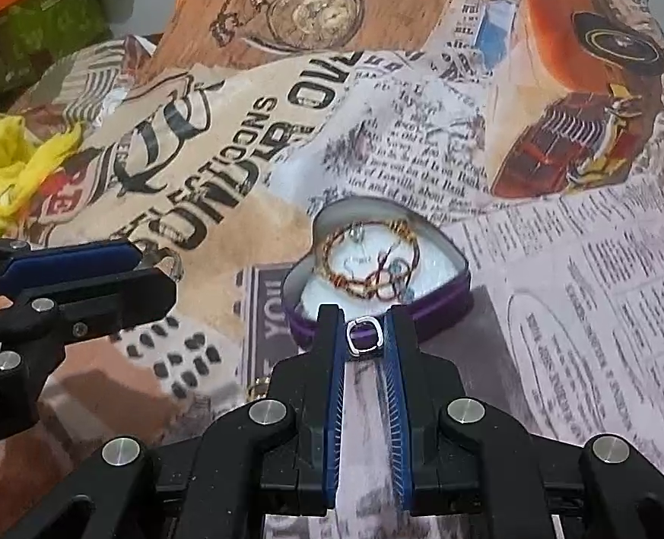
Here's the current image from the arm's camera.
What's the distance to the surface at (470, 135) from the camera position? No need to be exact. I'd say 33 cm.
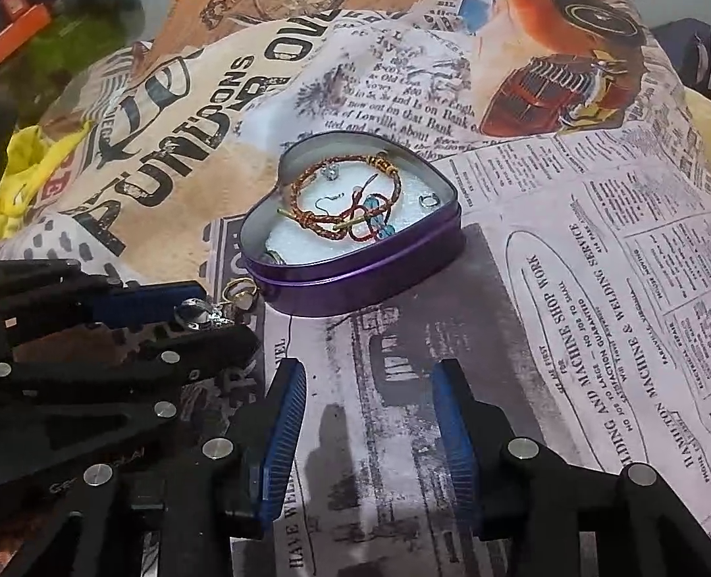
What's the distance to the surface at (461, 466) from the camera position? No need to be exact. I'd say 8 cm.
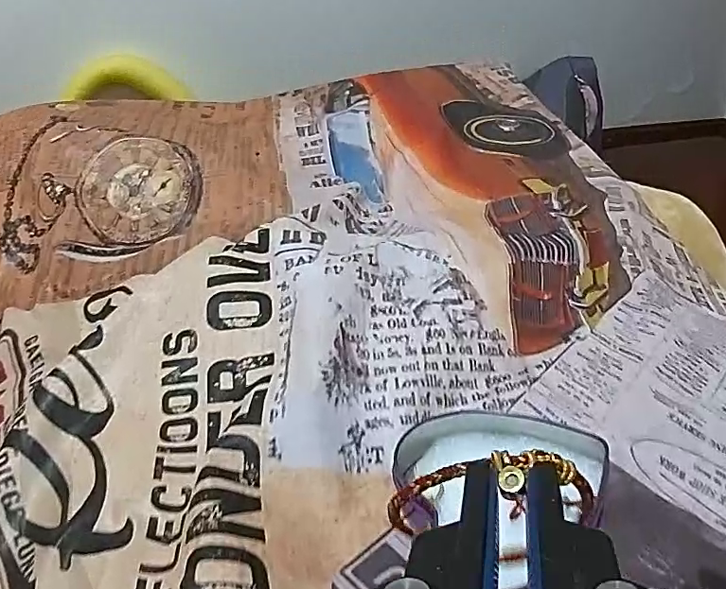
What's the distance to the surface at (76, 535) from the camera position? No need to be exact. I'd say 24 cm.
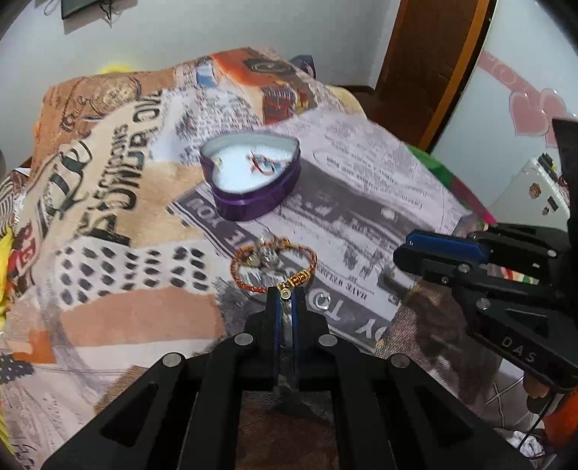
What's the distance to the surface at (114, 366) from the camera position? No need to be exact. I'd say 8 cm.
